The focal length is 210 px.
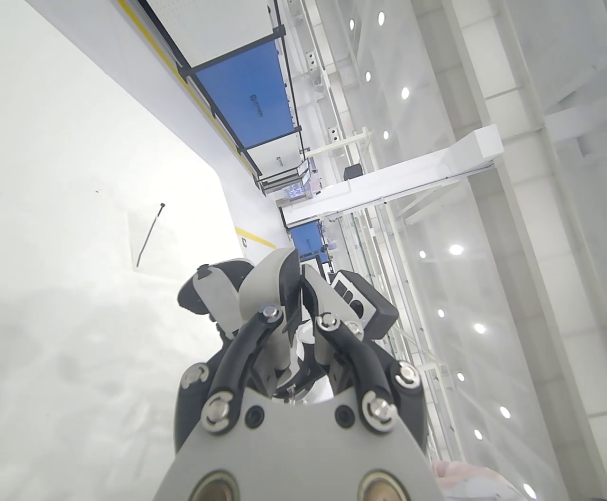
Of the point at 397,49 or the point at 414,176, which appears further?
the point at 397,49

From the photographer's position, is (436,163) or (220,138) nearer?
(220,138)

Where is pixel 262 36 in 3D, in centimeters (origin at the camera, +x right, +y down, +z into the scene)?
(-23.5, -143.7, 139.1)

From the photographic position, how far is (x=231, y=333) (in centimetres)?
14.1

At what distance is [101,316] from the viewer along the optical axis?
0.749 ft

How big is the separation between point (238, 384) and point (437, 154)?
140.27 inches

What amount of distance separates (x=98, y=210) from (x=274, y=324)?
0.30 meters

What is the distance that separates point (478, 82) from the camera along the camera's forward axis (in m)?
2.52

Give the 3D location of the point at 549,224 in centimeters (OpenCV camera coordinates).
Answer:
(272.6, -34.9, 230.0)

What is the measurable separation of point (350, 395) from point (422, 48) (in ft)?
14.55

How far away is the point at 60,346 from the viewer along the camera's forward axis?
19.0 centimetres

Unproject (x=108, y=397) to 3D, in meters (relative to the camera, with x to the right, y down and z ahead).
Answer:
(-0.191, 0.142, 0.212)

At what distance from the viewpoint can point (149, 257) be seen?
12.20 inches

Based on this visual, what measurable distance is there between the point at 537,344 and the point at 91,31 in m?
4.63

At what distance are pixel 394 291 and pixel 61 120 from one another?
15.895ft

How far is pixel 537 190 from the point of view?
92.40 inches

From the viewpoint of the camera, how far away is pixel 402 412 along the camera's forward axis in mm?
63

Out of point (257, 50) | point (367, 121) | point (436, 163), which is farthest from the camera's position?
point (367, 121)

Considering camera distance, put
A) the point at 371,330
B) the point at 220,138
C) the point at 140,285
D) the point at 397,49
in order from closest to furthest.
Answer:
the point at 371,330 → the point at 140,285 → the point at 220,138 → the point at 397,49

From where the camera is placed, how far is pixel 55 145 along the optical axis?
22.8 cm

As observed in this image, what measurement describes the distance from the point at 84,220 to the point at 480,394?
5073mm

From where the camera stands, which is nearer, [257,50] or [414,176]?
[257,50]

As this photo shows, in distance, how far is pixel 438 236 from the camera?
3.52 meters
